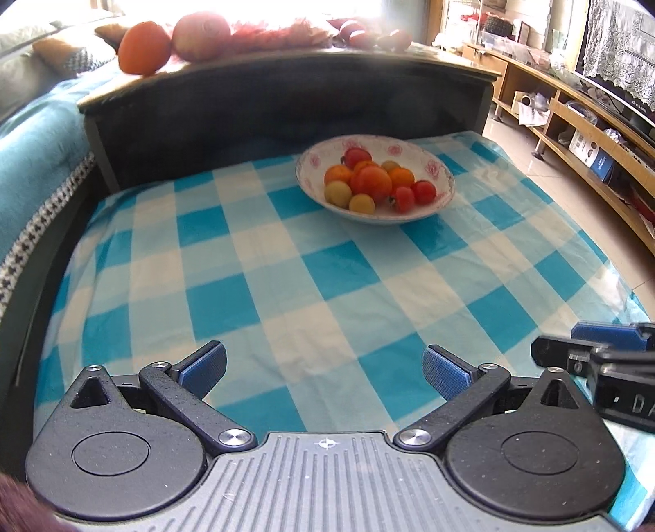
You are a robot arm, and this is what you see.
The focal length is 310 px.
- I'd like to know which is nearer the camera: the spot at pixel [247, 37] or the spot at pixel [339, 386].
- The spot at pixel [339, 386]
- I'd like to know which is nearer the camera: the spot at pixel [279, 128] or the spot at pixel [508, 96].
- The spot at pixel [279, 128]
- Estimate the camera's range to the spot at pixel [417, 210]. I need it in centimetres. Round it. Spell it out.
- Thirty-one centimetres
